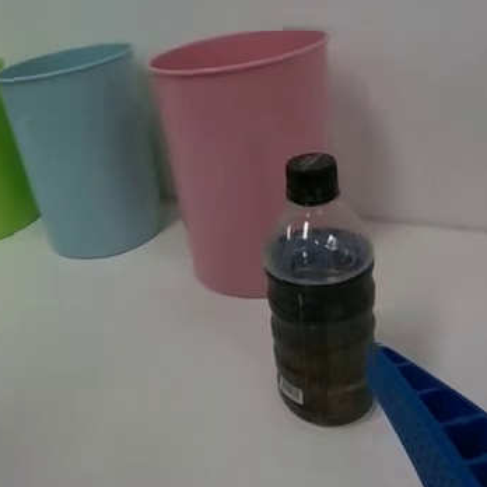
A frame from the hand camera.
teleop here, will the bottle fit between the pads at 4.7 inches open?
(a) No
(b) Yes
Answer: b
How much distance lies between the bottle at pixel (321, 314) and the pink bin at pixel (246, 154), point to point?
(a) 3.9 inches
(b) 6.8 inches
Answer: b
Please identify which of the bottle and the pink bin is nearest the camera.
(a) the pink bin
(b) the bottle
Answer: b
